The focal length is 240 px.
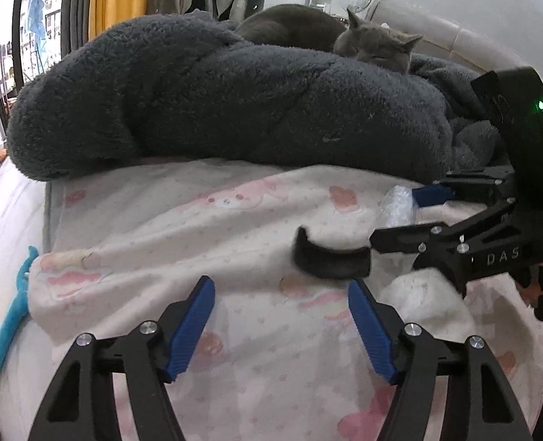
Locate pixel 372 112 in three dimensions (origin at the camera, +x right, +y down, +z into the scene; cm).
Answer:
(9.6, -10.3, 19.9)

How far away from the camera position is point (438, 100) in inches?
9.27

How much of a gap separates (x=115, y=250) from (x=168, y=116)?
0.398 feet

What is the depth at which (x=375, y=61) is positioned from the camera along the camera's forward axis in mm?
236

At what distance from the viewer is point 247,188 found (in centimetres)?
17.7

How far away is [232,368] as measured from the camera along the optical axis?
0.097m

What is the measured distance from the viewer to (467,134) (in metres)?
0.247

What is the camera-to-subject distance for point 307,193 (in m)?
0.193

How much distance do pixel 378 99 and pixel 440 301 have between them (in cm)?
19.3

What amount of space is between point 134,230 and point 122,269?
3.5cm

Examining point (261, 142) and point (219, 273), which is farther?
point (261, 142)

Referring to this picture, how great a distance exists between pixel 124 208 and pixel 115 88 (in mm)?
94

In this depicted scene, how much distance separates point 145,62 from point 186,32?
5.0 centimetres

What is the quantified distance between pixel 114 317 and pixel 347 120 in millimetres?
232

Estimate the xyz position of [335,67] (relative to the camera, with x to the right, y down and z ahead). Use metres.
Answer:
(0.062, -0.153, 0.200)

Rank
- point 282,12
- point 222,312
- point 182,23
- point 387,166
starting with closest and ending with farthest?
point 222,312, point 182,23, point 387,166, point 282,12

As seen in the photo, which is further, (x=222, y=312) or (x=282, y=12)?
(x=282, y=12)

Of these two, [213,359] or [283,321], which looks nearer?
[213,359]

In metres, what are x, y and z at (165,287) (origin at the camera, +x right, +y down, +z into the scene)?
(-0.054, 0.034, 0.112)

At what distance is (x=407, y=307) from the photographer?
3.64 inches

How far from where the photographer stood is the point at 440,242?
4.35 inches

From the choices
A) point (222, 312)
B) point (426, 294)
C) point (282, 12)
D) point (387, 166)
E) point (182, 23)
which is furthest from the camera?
point (282, 12)

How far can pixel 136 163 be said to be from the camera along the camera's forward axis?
0.645ft
